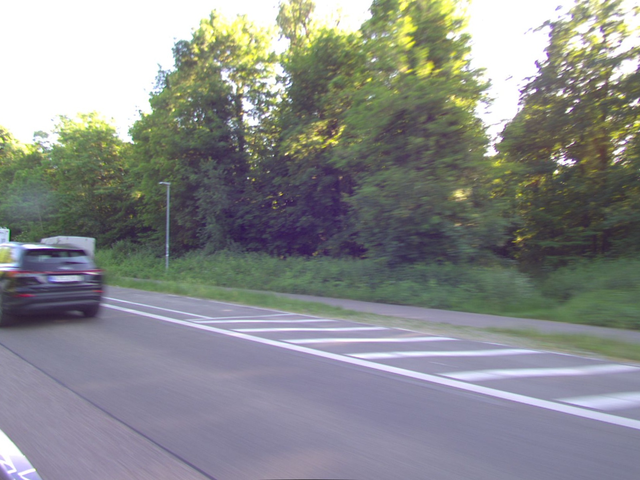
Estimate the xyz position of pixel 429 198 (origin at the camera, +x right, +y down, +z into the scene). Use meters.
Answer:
(4.11, -1.51, 15.07)

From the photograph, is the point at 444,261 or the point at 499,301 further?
the point at 444,261

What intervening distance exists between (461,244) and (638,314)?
669 cm

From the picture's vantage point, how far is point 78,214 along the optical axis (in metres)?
34.3

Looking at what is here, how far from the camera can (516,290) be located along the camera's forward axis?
12.2m

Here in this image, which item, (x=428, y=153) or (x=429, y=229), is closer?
(x=429, y=229)

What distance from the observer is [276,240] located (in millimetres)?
24378

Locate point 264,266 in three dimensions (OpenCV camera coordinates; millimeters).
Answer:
(-2536, 1181, 18057)

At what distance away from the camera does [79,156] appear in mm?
36991

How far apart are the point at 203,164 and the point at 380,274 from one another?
18613 millimetres

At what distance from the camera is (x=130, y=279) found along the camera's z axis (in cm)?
680

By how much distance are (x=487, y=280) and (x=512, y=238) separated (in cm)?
200

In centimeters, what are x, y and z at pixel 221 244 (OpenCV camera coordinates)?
(-592, 24, 2375)

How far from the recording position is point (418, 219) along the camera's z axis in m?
13.6

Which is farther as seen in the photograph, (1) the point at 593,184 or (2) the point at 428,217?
(1) the point at 593,184

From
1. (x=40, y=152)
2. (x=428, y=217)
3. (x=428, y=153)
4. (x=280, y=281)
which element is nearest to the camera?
(x=428, y=217)

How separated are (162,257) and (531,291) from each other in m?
22.9

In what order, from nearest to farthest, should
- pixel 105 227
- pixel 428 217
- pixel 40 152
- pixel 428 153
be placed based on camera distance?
pixel 428 217 → pixel 428 153 → pixel 105 227 → pixel 40 152

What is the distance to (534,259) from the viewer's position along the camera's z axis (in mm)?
31527

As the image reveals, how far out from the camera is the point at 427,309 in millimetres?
11656

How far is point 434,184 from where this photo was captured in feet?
48.7

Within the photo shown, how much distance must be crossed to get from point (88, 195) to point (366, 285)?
31643mm

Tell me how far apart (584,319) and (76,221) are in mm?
38100
